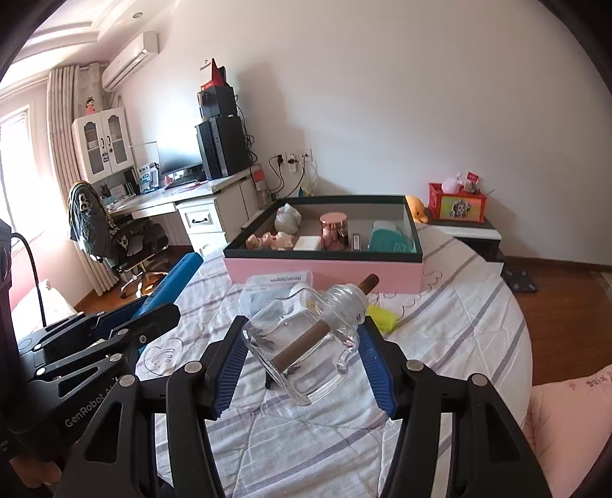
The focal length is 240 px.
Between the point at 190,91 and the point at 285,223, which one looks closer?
the point at 285,223

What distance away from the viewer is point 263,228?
1.442 ft

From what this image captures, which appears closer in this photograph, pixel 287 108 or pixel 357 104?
pixel 357 104

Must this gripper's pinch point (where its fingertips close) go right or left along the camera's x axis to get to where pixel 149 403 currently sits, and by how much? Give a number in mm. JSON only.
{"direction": "left", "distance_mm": 53}

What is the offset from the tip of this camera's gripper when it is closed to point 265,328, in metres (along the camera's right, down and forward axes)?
(-0.019, -0.004, -0.018)

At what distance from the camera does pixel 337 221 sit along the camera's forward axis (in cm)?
36.2

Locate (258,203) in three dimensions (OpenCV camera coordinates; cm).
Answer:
(-27.7, -37.7, 147.2)

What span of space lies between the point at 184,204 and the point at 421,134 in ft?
4.572

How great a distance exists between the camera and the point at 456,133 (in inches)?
38.97

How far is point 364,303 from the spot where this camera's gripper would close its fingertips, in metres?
0.037

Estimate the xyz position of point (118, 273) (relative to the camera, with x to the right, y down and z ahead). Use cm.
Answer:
(-145.3, 8.8, 145.9)

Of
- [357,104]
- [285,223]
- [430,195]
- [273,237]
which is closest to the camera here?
[273,237]

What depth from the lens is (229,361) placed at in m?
0.081

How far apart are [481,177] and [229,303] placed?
152.1 centimetres

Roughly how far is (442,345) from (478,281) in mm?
132

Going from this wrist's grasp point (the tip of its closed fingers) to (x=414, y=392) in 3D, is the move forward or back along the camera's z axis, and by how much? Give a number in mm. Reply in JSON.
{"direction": "back", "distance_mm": 69}

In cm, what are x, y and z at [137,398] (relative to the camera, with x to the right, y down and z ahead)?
(-5.3, 4.4, 5.3)

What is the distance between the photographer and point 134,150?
1721 millimetres

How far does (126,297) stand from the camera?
1603 millimetres

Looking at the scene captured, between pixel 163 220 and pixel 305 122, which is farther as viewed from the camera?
pixel 163 220

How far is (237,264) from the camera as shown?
335 mm

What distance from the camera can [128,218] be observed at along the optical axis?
4.506 feet

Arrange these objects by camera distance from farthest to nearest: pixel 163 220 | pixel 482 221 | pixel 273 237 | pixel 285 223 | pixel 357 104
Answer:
pixel 163 220 → pixel 357 104 → pixel 482 221 → pixel 285 223 → pixel 273 237

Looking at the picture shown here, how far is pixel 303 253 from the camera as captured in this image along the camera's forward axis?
0.294 metres

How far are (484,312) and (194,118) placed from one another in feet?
5.706

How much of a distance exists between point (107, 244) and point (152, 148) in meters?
1.019

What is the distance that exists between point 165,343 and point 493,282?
448 mm
